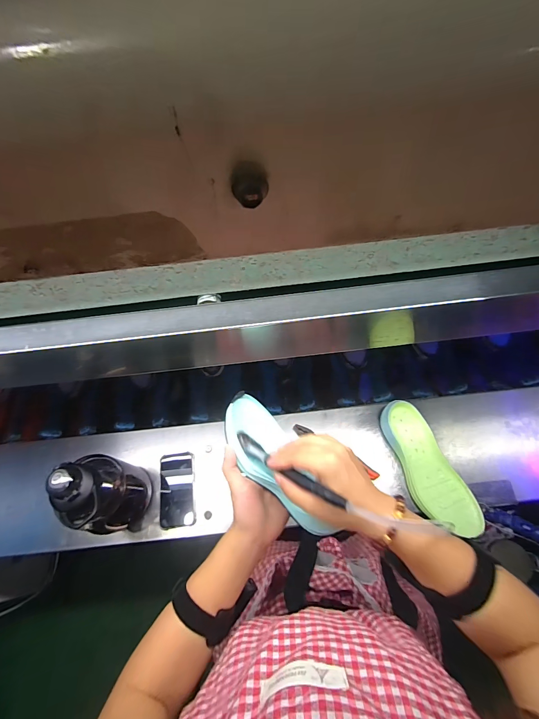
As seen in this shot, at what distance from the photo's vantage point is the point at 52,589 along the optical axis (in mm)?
1515

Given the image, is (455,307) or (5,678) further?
(5,678)

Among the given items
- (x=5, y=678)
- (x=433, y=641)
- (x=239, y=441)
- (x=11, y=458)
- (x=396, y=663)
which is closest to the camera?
(x=396, y=663)

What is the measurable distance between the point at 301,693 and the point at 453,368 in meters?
0.776

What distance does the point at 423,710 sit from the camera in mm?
218

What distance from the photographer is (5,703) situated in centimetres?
135.4

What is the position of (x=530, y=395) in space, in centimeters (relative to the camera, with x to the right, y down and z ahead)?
(60.9, 8.5, 75.0)

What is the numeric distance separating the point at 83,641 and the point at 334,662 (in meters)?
1.907

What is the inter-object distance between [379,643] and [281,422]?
490mm

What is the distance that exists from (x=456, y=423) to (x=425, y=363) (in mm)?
166

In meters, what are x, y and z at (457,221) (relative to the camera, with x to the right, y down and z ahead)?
(0.082, -0.060, 0.140)

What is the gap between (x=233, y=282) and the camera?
16.67 inches

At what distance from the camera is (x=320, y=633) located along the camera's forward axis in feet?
0.943

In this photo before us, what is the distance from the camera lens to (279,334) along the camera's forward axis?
852mm

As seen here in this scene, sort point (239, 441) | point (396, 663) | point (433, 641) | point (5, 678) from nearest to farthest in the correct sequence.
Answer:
point (396, 663) → point (239, 441) → point (433, 641) → point (5, 678)

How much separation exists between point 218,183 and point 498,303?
36.47 inches

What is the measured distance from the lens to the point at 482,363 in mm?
824

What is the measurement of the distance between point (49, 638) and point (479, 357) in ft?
6.888

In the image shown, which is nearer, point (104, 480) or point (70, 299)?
point (70, 299)

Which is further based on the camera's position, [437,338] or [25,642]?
[25,642]

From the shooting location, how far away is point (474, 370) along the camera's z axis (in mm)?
819

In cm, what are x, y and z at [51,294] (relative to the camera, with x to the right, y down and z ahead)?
(-29.4, -8.8, 43.4)

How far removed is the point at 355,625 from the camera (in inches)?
11.89
